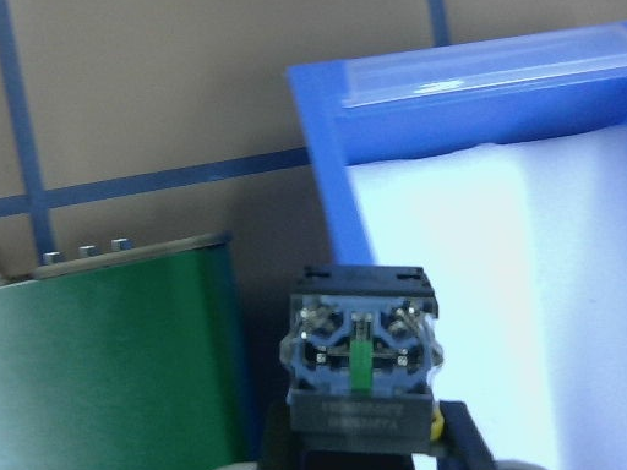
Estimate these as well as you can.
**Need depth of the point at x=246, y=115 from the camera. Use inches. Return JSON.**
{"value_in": 12.5}

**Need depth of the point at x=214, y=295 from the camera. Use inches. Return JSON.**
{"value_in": 9.8}

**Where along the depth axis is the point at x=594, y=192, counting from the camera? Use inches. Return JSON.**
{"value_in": 12.0}

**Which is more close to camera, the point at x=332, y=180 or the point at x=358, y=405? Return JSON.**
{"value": "point at x=358, y=405"}

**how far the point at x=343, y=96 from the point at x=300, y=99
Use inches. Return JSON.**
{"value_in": 0.8}

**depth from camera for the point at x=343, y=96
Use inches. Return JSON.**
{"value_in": 10.0}

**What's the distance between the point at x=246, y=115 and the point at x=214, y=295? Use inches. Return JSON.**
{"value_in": 4.6}

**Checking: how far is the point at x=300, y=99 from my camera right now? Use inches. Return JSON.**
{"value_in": 10.0}

